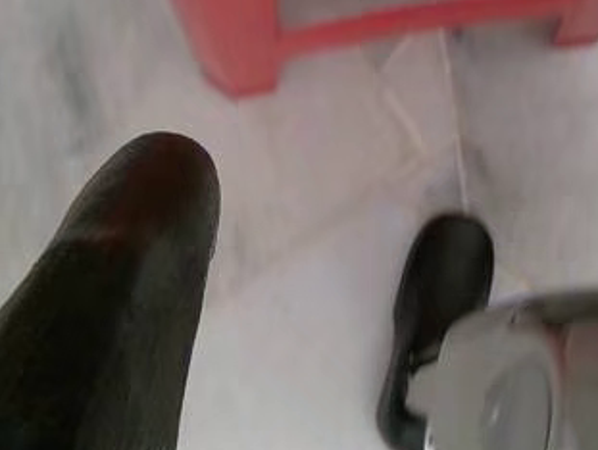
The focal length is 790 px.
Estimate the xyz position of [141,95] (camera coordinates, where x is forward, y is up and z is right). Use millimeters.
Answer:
(647, 107, -129)

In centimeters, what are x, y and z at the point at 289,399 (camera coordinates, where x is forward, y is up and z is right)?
(65.1, -14.0, -0.7)

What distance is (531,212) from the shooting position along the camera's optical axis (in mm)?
636

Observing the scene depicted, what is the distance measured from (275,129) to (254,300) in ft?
0.462

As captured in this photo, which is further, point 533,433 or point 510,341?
point 510,341

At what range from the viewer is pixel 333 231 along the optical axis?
64.5cm

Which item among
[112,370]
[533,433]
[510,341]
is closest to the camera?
[112,370]

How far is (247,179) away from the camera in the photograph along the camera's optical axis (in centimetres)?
64.7

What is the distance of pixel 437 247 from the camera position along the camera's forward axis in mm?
615

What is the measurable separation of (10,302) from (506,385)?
0.866ft

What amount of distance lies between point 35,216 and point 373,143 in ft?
0.928

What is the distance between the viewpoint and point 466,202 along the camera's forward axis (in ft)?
2.094

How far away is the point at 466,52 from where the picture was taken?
2.077ft

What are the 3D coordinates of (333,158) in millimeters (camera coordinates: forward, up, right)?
(642, 55, 29)

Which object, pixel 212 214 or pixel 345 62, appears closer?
pixel 212 214

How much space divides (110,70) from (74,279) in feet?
1.995

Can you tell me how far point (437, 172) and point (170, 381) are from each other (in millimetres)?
571

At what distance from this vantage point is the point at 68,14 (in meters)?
0.650

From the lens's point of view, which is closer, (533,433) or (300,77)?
(533,433)

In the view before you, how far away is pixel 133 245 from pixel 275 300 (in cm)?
57.8

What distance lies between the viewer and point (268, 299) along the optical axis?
2.132ft

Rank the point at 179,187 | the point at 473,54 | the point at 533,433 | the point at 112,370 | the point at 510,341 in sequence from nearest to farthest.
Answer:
the point at 112,370 < the point at 179,187 < the point at 533,433 < the point at 510,341 < the point at 473,54

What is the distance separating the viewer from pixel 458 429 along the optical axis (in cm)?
35.3
